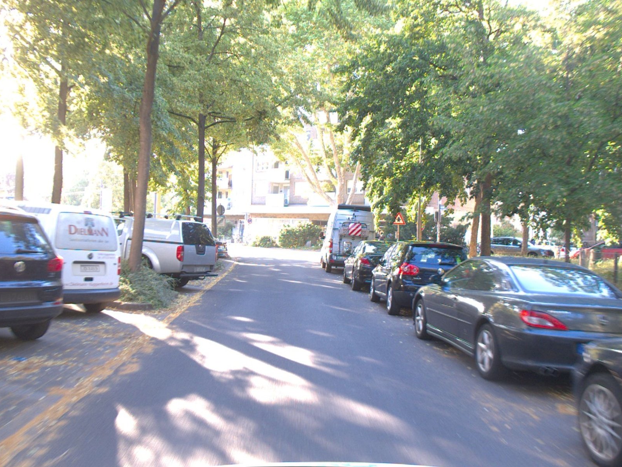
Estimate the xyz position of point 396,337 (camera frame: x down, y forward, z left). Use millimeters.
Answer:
(1497, 9560, -1292)

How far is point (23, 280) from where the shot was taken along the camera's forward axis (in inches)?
288

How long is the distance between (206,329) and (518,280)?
4924mm

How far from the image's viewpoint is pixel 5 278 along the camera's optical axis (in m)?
7.03

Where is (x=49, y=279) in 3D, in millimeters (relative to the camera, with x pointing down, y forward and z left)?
(536, 7616, 3205)

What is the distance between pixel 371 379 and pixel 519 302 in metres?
1.71

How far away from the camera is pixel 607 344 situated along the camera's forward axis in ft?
15.2

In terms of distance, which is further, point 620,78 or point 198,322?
point 620,78

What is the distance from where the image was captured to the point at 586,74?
1451 centimetres

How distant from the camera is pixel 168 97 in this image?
21851mm

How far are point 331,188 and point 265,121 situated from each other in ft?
105

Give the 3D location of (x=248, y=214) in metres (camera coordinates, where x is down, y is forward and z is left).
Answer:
(-2.15, 75.53, 7.47)

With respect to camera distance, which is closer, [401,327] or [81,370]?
[81,370]

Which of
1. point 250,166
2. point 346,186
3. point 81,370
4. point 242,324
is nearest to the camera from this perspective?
point 81,370

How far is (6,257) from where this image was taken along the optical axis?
7.13 m

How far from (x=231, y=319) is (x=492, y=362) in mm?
5235

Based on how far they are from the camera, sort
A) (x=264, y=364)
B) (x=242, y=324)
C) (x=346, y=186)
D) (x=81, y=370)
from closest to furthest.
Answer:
(x=81, y=370) < (x=264, y=364) < (x=242, y=324) < (x=346, y=186)

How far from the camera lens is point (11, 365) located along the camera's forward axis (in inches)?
269

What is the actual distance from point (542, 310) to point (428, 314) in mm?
3157

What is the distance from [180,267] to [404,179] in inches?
338

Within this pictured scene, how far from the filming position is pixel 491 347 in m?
7.14

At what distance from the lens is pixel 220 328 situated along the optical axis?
32.9ft

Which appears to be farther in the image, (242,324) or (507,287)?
(242,324)
